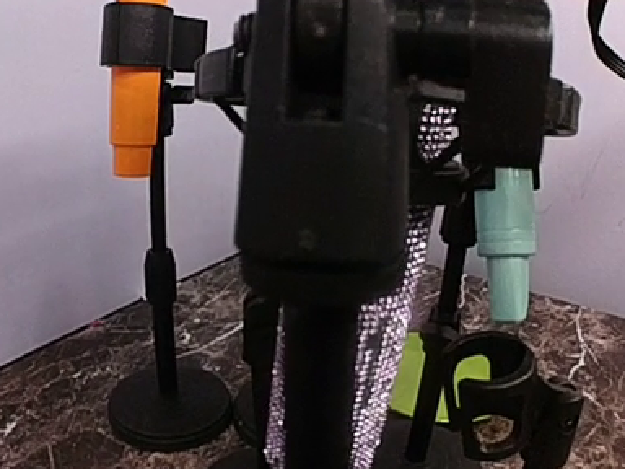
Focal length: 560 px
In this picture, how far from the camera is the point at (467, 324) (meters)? 0.641 m.
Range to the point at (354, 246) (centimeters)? 6.5 cm.
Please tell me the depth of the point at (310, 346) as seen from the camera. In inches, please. 3.1 in.
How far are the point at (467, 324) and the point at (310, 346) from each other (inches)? 23.6 in.
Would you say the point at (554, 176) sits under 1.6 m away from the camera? Yes.
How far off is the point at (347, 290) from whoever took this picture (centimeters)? 6.8 cm.
